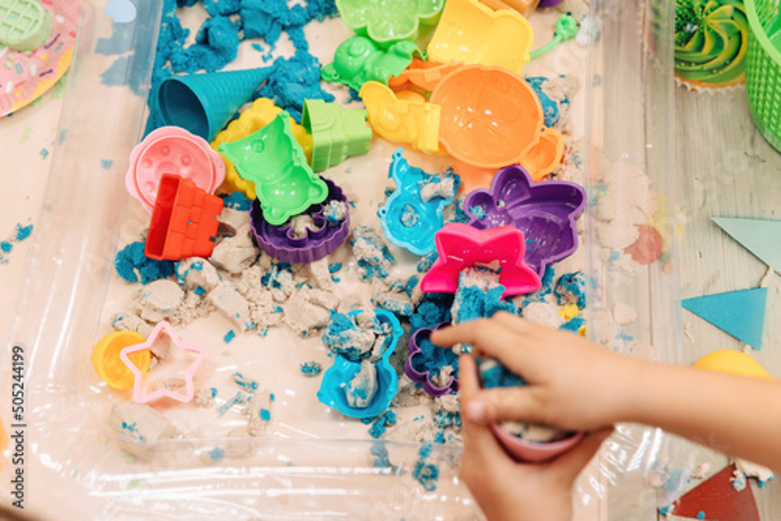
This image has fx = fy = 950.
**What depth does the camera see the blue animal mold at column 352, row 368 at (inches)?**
21.0 in from the camera.

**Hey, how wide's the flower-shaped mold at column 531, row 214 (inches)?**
Maybe 2.5 in.

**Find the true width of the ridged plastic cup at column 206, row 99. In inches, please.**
About 1.5 in.

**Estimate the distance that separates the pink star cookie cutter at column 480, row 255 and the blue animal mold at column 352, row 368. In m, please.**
Close to 0.096 m.

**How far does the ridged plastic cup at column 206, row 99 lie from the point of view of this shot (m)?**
Estimated at 0.565 m.

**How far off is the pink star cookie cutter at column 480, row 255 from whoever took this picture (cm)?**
Somewhere near 51.9 cm.

